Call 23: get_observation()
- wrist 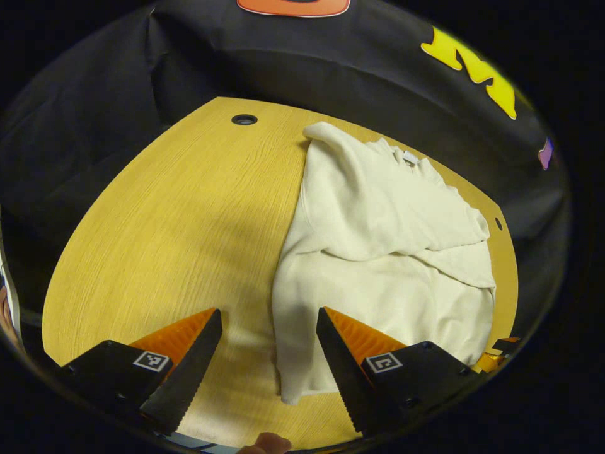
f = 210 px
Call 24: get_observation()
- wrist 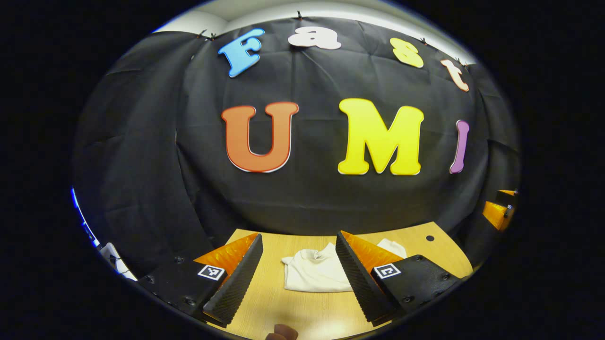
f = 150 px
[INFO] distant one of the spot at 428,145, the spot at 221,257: the spot at 428,145
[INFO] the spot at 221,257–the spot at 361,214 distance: 0.61 m
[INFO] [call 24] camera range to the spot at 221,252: 0.10 m
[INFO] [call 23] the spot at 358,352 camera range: 0.08 m
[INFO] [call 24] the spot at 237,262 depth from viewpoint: 0.09 m
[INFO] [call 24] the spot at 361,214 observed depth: 0.60 m
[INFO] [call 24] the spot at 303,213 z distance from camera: 0.62 m
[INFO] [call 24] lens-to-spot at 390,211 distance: 0.59 m
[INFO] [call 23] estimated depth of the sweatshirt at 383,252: 0.22 m
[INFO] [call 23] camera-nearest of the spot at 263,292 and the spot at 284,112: the spot at 263,292
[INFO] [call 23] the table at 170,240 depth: 0.18 m
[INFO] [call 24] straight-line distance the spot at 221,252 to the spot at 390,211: 0.69 m
